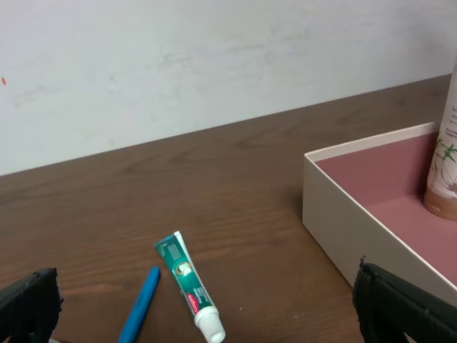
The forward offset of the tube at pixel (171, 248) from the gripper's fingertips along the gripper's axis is 0.19 meters.
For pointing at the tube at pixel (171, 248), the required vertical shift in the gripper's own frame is down.
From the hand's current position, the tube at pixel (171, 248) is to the left.
